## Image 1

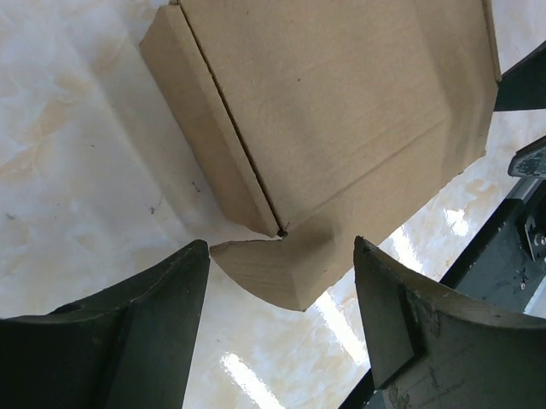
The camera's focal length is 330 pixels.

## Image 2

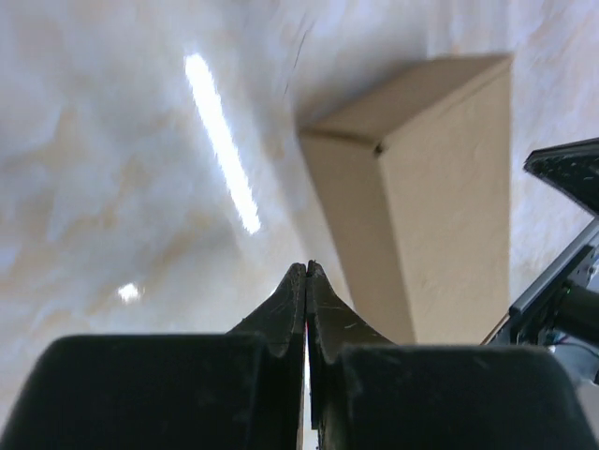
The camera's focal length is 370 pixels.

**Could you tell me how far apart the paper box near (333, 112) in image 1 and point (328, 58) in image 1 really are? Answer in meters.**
It comes to 0.022m.

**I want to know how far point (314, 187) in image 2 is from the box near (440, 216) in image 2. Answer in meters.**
Somewhere around 0.062m.

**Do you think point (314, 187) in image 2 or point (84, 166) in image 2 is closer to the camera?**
Looks like point (84, 166) in image 2.

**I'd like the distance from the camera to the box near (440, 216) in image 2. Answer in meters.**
Roughly 0.167m from the viewpoint.

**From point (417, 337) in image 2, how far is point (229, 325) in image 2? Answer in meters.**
Around 0.096m.

